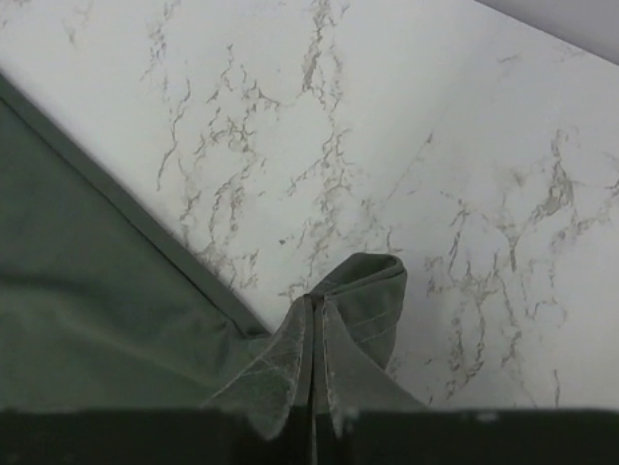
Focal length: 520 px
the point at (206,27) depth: 32 centimetres
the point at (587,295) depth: 24 centimetres
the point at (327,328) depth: 12 centimetres
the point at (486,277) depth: 25 centimetres
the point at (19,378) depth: 26 centimetres
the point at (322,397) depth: 8 centimetres
